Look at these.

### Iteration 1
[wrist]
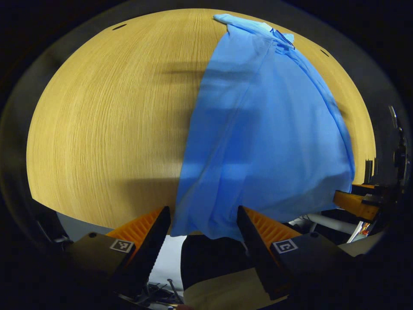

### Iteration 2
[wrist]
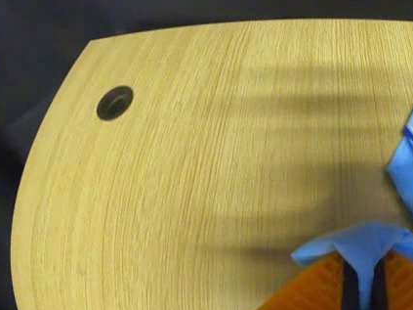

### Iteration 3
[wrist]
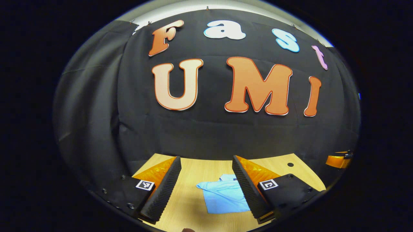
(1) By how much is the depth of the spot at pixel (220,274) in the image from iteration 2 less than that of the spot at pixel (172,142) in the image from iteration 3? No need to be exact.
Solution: 224mm
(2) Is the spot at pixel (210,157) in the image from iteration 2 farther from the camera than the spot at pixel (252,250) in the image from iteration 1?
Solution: yes
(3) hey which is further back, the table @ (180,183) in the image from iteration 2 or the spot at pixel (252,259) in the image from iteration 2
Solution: the table @ (180,183) in the image from iteration 2
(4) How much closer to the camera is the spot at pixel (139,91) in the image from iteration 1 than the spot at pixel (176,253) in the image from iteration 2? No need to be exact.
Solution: 164mm
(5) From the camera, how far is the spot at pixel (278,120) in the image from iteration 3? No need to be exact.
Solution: 387mm
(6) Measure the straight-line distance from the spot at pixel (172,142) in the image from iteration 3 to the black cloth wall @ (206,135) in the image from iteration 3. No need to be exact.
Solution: 199mm
